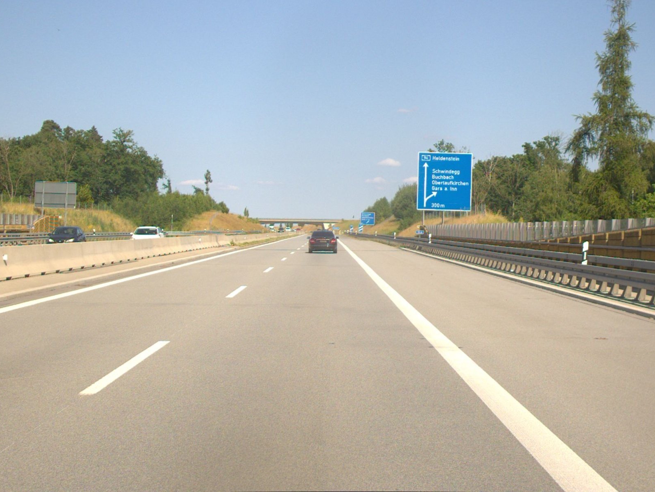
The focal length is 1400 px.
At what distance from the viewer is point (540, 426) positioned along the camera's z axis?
10717 mm

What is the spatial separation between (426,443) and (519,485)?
1.77 m

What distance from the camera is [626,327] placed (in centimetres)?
2146

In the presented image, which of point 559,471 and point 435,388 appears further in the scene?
point 435,388

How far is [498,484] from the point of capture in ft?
27.5

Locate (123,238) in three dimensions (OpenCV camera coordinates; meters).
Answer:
(-7.32, -0.26, 50.23)

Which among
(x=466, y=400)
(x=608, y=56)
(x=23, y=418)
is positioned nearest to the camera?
(x=23, y=418)

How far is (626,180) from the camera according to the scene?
6524 cm

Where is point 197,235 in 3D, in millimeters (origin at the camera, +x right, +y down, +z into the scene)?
(-7098, -557, 76985)

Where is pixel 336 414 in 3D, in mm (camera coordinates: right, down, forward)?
(73, 1346, 11298)

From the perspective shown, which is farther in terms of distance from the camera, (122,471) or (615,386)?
(615,386)

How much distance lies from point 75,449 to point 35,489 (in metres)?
1.40

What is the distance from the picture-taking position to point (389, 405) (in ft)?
39.2

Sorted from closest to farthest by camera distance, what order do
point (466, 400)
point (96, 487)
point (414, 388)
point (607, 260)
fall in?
point (96, 487), point (466, 400), point (414, 388), point (607, 260)

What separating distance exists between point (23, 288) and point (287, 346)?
13.5 meters

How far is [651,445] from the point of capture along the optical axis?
9.80 meters

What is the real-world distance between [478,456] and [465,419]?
5.96 ft

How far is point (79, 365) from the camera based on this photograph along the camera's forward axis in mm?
15117

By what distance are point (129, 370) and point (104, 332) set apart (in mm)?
4813

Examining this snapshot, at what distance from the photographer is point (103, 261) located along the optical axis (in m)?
45.0

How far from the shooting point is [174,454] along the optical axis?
9.35 meters

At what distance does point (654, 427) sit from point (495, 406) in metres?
1.55

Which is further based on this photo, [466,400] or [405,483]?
[466,400]
